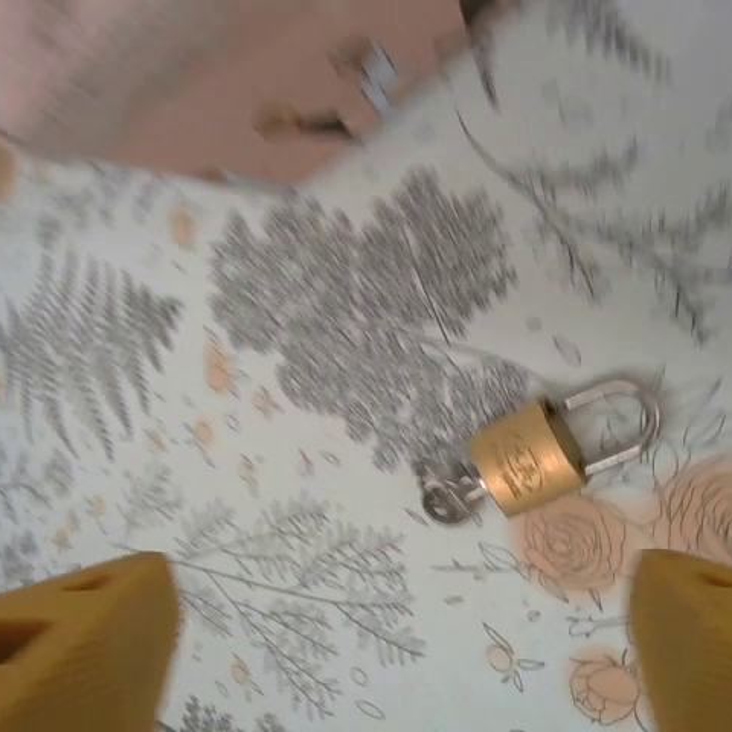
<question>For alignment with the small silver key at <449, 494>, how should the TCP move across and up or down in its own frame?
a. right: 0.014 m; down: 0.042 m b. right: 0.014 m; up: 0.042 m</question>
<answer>a</answer>
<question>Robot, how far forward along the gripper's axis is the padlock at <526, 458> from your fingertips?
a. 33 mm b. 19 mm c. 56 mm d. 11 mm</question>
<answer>c</answer>
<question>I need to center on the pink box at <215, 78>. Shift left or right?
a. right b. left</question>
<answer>b</answer>
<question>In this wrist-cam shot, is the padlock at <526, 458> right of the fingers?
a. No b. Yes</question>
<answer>b</answer>
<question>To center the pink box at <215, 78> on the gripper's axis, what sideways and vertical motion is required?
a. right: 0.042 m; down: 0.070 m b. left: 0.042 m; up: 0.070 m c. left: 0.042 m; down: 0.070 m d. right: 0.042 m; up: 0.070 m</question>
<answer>b</answer>
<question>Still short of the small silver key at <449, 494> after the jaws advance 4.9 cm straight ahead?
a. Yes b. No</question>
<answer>a</answer>
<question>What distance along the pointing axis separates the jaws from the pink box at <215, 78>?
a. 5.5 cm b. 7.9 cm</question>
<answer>b</answer>
